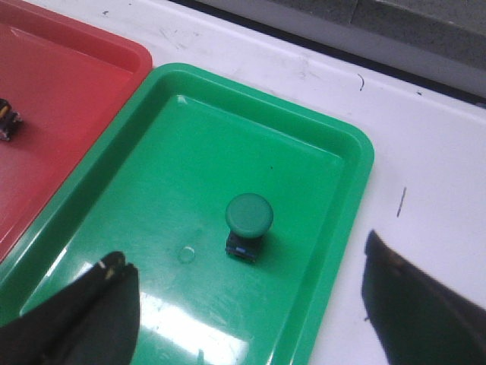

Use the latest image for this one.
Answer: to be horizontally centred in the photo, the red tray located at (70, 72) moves right.
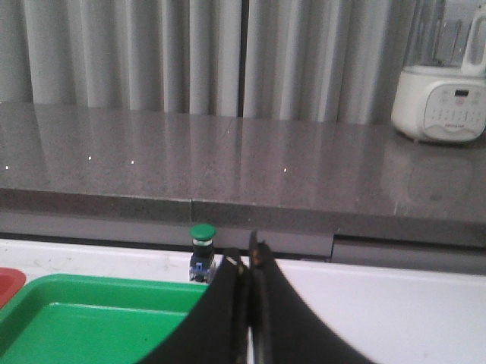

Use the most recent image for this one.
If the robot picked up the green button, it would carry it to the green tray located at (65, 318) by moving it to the left in the frame.
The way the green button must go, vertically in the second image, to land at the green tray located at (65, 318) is down.
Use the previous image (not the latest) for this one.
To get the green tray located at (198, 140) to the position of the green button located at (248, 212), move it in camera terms 2.1 in right, 2.7 in down and 4.7 in back.
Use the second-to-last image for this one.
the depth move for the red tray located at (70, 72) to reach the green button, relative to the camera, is closer
